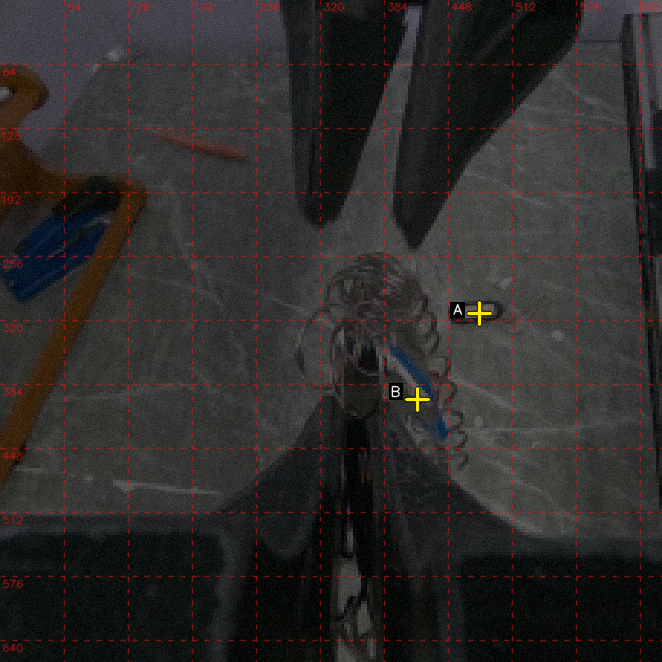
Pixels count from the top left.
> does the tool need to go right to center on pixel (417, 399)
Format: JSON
{"result": true}
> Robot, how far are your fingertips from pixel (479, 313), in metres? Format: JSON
{"result_m": 0.407}
